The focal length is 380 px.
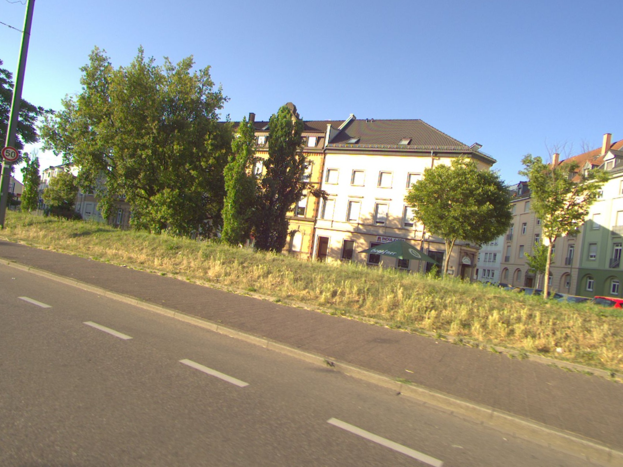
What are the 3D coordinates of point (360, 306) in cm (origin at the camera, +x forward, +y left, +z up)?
(877, -113, -161)

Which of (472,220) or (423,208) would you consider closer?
(472,220)

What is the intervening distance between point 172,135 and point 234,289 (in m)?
14.7

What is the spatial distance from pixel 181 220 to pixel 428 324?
1756cm

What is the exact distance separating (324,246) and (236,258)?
26.1 meters

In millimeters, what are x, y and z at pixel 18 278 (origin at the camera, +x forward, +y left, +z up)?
(8227, 6211, -925)

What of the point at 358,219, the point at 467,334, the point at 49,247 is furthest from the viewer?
the point at 358,219

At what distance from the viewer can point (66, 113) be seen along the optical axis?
24.5 metres

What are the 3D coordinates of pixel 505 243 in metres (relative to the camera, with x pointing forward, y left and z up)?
(60.85, -31.09, -1.47)

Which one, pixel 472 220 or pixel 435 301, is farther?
pixel 472 220

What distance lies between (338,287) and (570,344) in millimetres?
4907

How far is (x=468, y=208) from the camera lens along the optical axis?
19.0m

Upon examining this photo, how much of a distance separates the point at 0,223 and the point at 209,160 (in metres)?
10.0

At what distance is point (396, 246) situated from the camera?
25.2 m

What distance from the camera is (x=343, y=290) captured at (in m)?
9.53

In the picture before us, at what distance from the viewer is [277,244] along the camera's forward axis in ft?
81.2

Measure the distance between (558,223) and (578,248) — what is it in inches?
1556

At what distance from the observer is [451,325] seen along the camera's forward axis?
7905mm

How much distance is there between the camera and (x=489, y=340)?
7.22m

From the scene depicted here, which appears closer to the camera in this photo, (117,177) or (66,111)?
(117,177)

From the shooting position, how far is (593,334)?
23.9ft

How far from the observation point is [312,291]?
950cm

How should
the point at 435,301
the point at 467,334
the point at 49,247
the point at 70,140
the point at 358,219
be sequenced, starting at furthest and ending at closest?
the point at 358,219, the point at 70,140, the point at 49,247, the point at 435,301, the point at 467,334
